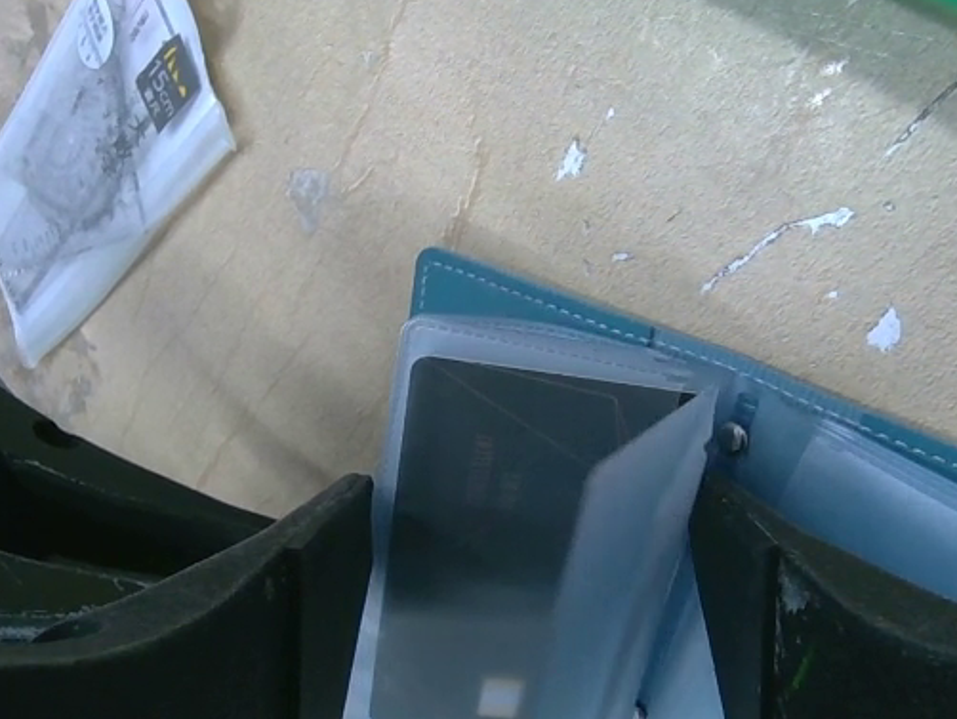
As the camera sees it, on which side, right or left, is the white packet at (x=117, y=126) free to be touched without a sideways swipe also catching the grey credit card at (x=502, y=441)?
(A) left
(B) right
(A) left
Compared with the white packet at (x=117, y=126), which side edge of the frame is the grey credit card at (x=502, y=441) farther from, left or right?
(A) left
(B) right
(A) left
